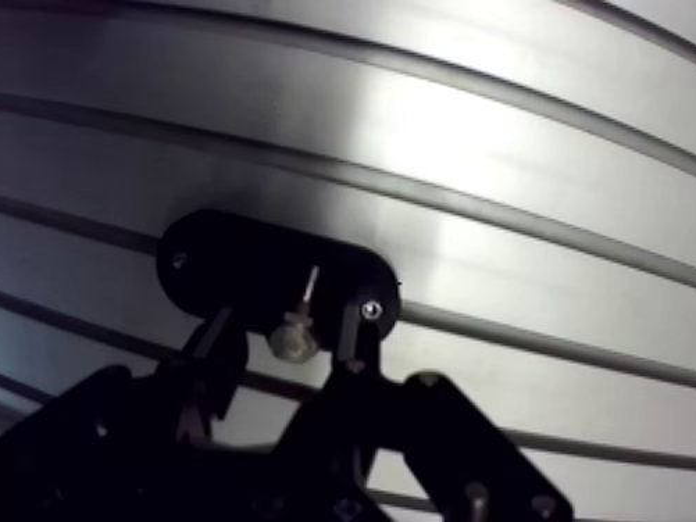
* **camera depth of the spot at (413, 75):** 202 mm
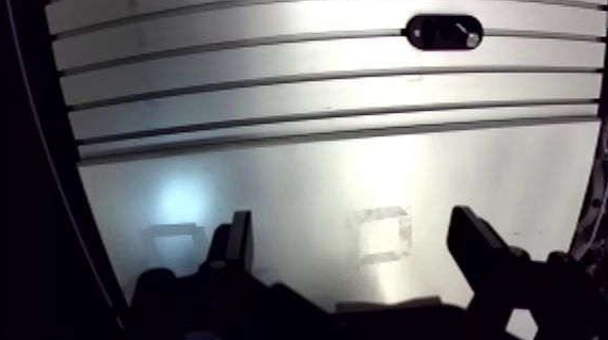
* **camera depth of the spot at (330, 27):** 465 mm
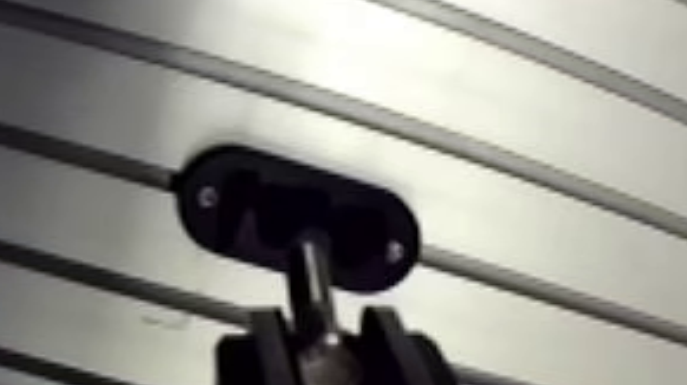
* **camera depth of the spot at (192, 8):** 350 mm
